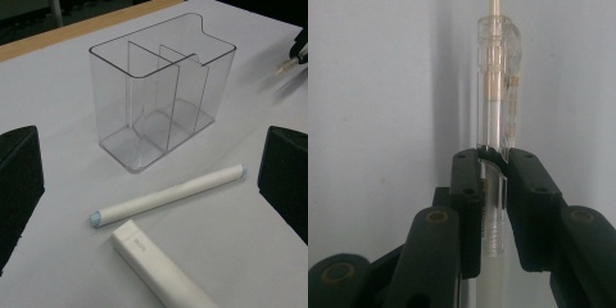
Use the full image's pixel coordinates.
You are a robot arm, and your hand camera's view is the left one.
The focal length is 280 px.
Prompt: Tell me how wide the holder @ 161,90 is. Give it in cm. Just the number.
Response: 13.3

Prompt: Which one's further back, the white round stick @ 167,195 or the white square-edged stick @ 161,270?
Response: white round stick

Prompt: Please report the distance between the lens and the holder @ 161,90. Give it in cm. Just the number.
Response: 21.2

